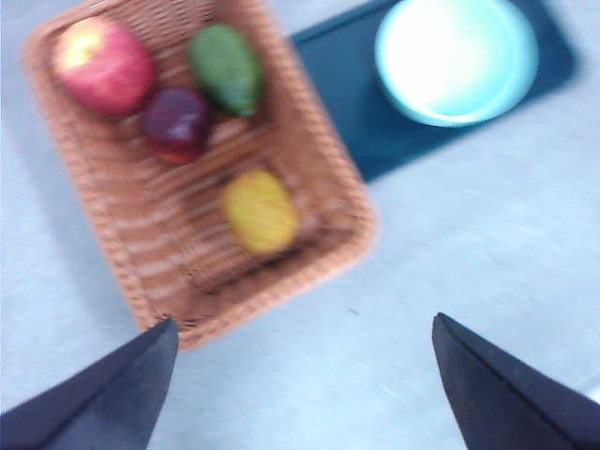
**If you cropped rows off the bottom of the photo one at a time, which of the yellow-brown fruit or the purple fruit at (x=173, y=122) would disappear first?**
the yellow-brown fruit

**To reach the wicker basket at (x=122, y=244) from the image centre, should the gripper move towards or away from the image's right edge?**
away from

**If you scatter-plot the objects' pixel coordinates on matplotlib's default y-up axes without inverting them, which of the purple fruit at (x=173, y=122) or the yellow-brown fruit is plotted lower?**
the purple fruit

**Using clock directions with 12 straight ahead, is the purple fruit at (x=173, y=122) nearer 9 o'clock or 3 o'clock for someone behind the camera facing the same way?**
9 o'clock

